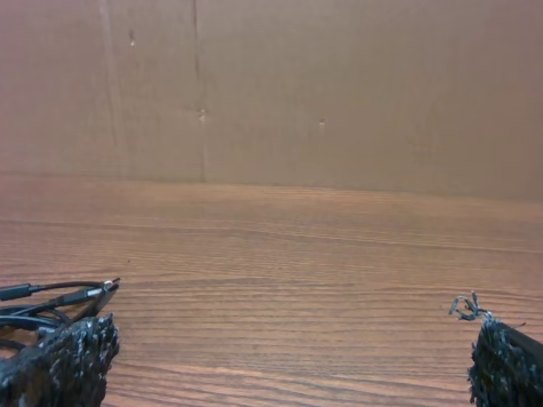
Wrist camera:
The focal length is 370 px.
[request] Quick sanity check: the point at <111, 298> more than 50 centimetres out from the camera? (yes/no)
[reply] No.
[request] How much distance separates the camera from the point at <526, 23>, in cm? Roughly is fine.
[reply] 49
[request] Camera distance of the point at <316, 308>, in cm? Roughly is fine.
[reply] 36
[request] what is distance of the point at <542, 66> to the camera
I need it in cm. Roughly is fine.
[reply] 51
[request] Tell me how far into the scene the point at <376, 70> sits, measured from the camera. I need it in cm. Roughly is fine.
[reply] 54
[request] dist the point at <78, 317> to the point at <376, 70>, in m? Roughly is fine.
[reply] 0.49
